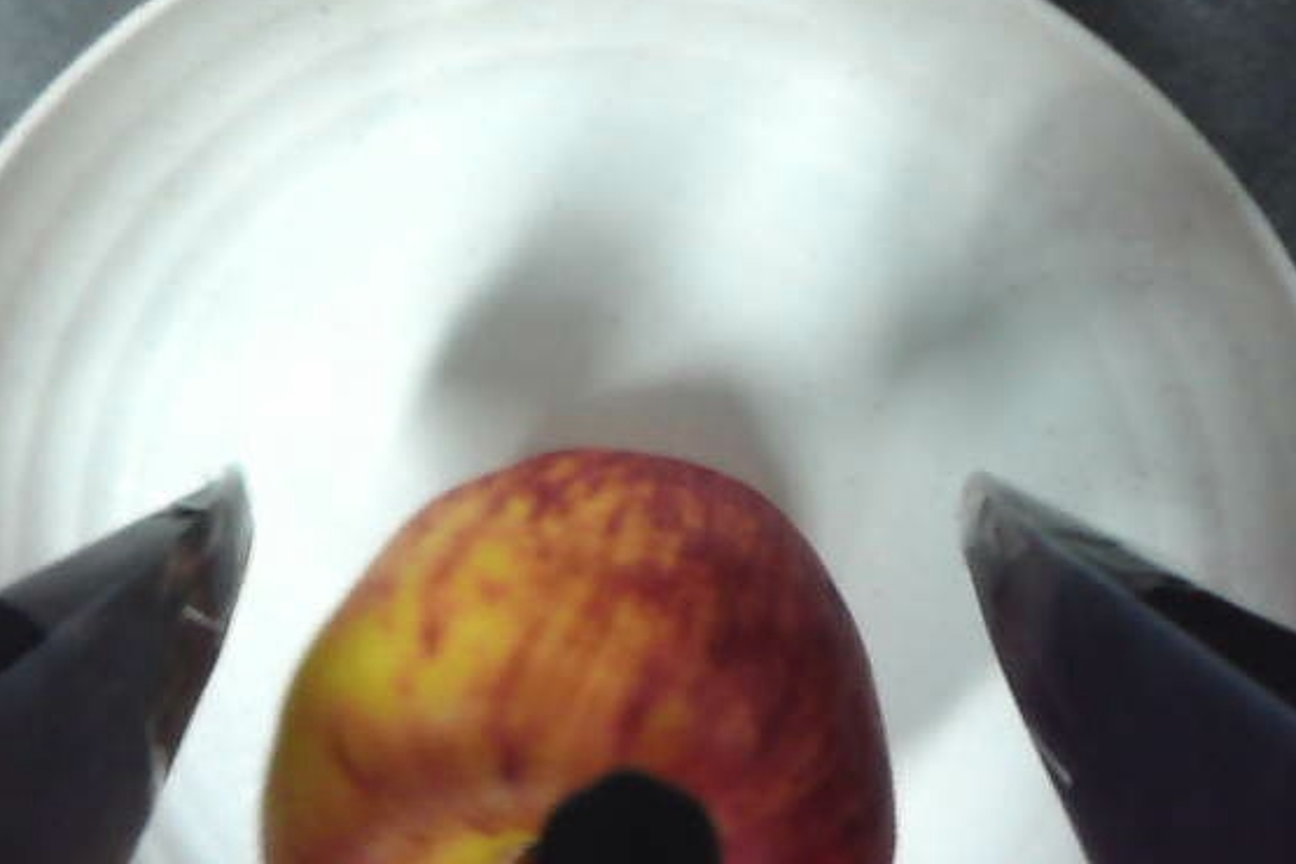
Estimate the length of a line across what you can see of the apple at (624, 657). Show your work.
True size ≈ 6.0 cm
Endpoints: (304, 657), (865, 657)
Apparent size = 865 − 304 = 561 px
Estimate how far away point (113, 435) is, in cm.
16.0
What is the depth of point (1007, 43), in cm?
13.1
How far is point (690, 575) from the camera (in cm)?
10.5
